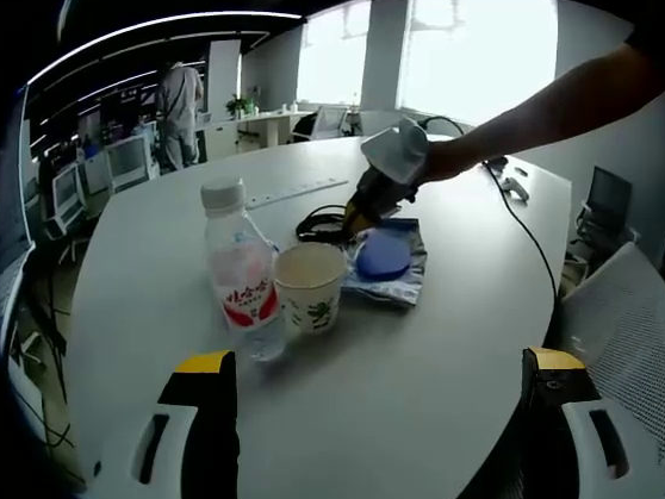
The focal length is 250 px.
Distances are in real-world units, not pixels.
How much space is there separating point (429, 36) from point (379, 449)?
3265 mm

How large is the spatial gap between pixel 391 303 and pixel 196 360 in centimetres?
25.3

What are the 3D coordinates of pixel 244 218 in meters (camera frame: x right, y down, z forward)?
(-0.063, -0.022, 0.172)

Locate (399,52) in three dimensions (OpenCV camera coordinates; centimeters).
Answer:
(69.5, -234.7, 225.6)

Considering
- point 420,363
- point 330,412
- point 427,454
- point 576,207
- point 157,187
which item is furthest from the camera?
point 576,207

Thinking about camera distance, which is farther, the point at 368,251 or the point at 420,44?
the point at 420,44

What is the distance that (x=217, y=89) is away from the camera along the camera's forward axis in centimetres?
413.6

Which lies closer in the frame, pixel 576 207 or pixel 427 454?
pixel 427 454

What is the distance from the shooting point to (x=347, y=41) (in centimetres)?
278.8

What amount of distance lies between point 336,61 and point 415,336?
4096 mm

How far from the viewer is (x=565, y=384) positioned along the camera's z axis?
0.052 m

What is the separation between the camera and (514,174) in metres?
0.930

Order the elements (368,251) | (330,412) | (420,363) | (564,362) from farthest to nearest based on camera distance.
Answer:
(368,251) > (420,363) > (330,412) > (564,362)

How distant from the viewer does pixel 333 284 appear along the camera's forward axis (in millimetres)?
229

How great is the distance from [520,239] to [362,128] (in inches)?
54.05

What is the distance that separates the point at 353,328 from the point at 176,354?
21.1 centimetres

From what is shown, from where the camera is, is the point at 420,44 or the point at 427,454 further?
the point at 420,44

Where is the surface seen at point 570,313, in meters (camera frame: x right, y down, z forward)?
(0.358, 0.103, 0.248)

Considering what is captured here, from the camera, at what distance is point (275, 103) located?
14.960ft

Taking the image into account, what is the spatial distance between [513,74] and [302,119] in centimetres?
229.8

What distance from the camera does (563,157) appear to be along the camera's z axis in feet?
4.627

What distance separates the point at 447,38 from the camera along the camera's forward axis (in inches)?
70.56

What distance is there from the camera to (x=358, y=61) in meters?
2.817
